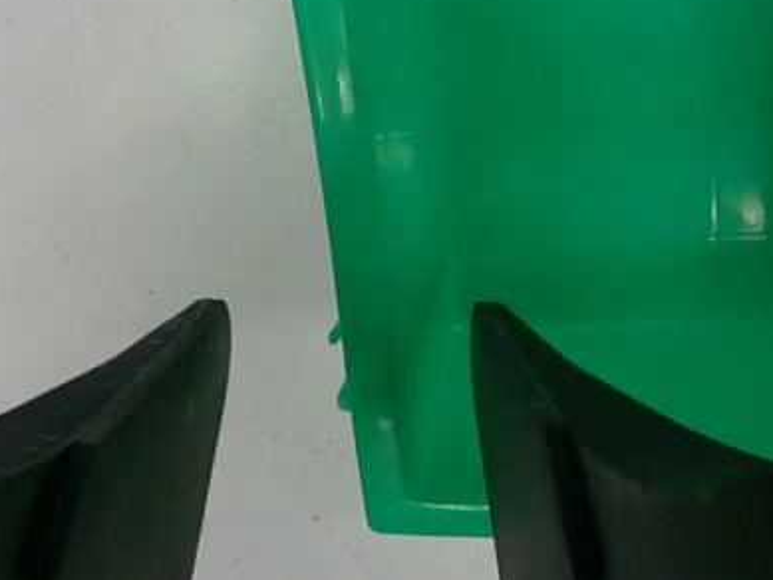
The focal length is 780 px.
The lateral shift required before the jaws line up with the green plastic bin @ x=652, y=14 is 7 centimeters right.
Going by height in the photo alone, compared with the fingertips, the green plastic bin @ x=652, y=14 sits higher.
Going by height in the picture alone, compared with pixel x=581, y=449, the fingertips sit higher.
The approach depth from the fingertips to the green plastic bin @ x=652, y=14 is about 9 centimeters.
